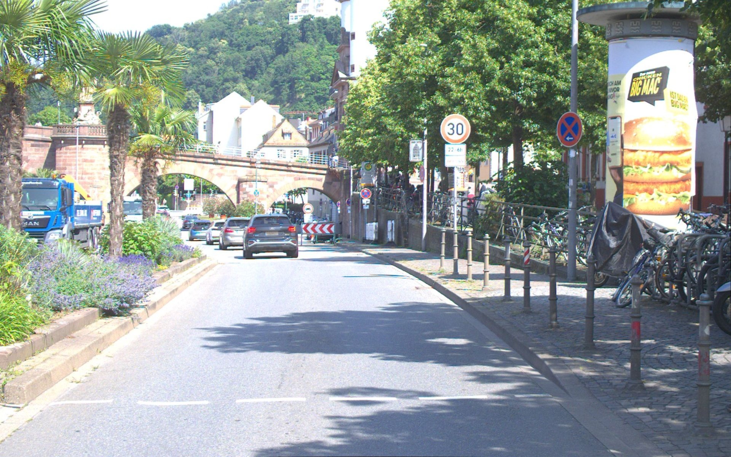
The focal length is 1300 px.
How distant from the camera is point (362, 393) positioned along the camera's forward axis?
1040cm

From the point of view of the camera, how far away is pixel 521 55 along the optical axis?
32809 millimetres

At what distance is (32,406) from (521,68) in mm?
23663

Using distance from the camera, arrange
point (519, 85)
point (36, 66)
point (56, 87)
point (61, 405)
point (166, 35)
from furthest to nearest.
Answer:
point (519, 85)
point (166, 35)
point (56, 87)
point (36, 66)
point (61, 405)

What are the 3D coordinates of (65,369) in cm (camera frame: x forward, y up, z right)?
(1119, -124, -255)

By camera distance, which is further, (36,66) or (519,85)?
(519,85)

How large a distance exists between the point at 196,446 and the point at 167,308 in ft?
34.7

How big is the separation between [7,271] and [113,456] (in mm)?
5656

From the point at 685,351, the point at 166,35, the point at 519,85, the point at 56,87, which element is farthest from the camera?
the point at 519,85

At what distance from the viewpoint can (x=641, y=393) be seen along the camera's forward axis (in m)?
10.1

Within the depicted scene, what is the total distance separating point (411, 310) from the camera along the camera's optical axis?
1827cm

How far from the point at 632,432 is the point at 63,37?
29.5 ft

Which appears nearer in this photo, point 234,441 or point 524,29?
point 234,441

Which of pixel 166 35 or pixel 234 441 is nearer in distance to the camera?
pixel 234 441

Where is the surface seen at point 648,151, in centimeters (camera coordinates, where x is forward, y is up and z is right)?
(2050, 113, 448)

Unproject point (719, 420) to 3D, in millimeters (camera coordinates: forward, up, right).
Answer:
(8251, -1236, 2257)

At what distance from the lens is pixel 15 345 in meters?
11.3

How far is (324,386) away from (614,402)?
8.05 feet

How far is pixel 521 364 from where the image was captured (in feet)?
40.2

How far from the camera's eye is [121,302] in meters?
15.7

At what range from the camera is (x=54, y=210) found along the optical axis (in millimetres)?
48806

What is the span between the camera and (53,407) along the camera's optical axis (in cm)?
991

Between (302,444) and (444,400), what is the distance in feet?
6.71
